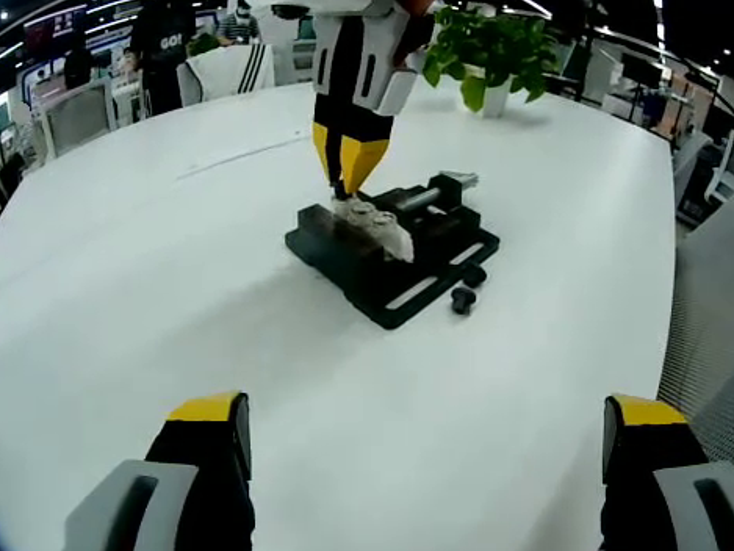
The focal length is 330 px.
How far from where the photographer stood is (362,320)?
22.7cm

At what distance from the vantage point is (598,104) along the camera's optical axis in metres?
3.68

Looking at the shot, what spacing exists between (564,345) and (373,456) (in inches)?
6.06

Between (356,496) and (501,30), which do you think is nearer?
(356,496)

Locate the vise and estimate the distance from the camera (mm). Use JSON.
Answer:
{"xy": [393, 241], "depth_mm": 227}

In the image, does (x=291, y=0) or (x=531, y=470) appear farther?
(x=531, y=470)

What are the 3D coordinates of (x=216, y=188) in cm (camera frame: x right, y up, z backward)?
(-19.5, 10.6, -38.3)

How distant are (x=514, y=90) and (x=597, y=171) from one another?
35.0cm

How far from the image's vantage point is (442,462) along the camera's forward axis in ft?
0.49

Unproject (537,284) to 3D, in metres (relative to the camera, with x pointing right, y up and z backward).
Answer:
(0.144, -0.008, -0.256)

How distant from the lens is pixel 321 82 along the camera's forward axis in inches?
7.98

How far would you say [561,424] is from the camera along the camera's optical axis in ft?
0.52

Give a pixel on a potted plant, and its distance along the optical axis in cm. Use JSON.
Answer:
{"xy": [495, 52], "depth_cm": 59.7}

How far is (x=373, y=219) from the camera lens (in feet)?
0.76

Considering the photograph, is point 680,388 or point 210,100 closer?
point 680,388

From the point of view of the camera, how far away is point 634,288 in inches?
9.78

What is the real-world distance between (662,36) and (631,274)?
20.368ft

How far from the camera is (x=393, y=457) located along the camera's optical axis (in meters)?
0.15

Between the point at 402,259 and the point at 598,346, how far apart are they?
16.3cm
